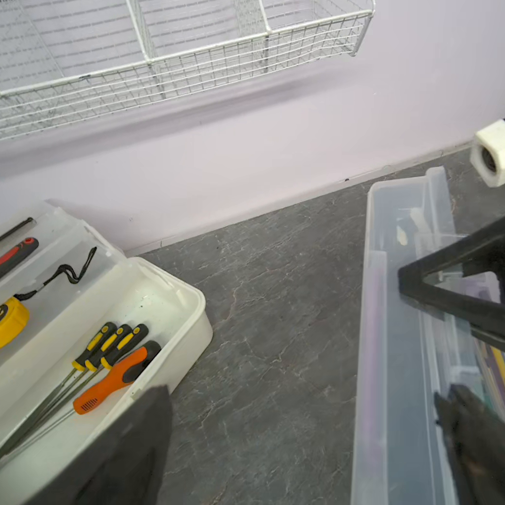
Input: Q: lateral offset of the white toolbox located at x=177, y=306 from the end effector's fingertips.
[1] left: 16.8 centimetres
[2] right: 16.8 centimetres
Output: 1
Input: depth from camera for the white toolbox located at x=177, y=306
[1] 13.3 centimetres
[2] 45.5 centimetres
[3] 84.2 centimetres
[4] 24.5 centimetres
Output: 2
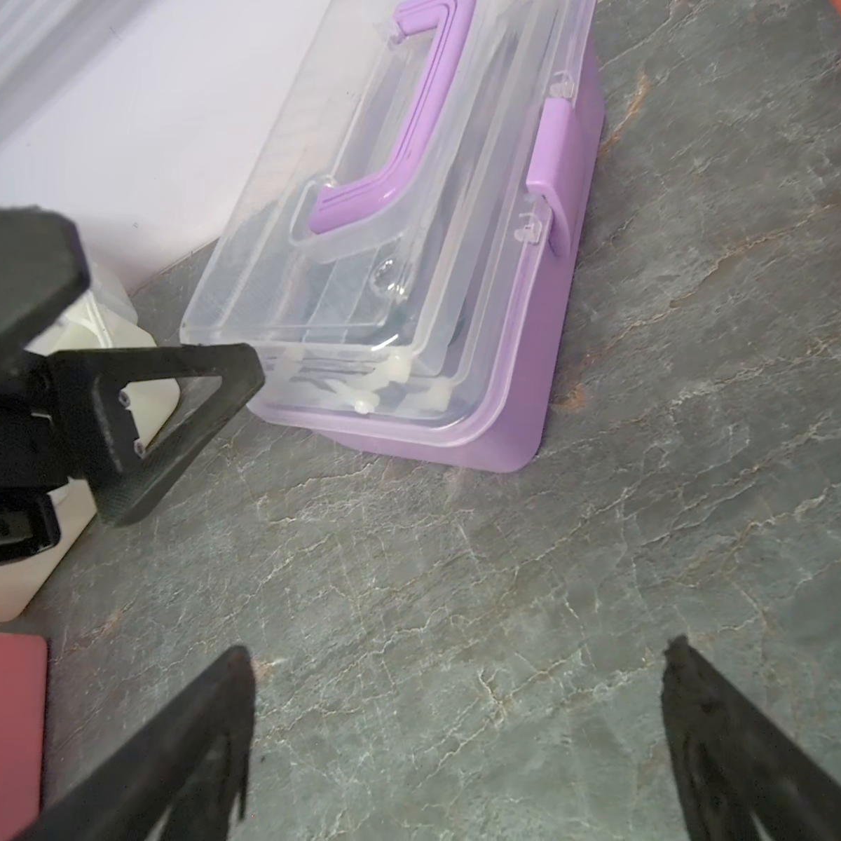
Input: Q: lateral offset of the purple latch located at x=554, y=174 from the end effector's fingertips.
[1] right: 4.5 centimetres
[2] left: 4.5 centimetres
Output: 1
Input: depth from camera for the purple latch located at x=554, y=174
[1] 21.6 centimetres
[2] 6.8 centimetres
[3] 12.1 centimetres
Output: 1
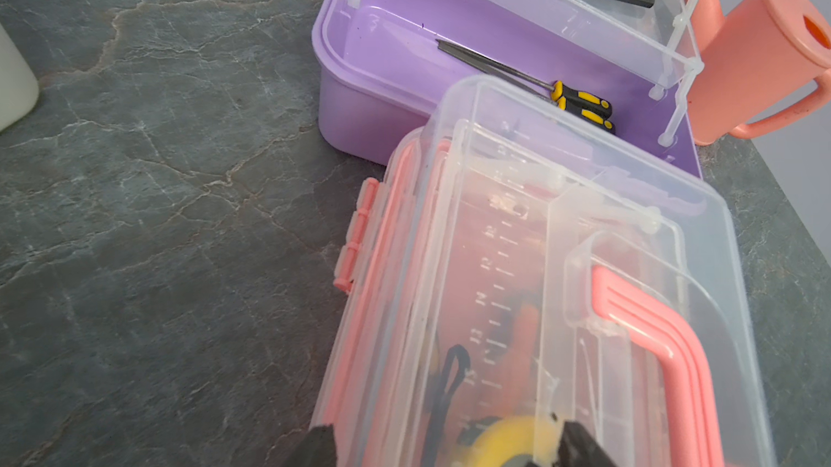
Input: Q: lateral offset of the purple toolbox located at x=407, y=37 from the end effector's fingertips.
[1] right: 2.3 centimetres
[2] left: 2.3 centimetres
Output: 2
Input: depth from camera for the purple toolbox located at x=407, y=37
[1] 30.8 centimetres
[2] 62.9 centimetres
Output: 1
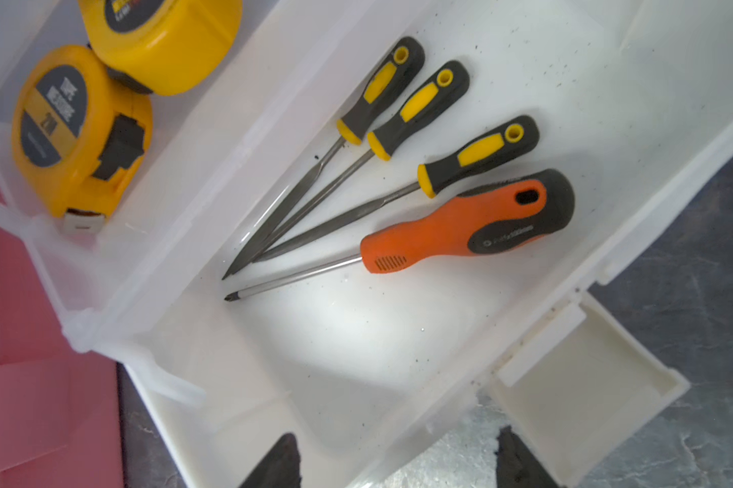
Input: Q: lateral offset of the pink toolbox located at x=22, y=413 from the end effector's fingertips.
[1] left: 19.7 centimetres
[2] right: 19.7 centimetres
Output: 1
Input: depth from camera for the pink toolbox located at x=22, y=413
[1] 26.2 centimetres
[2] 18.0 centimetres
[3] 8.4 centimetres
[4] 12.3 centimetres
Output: 2
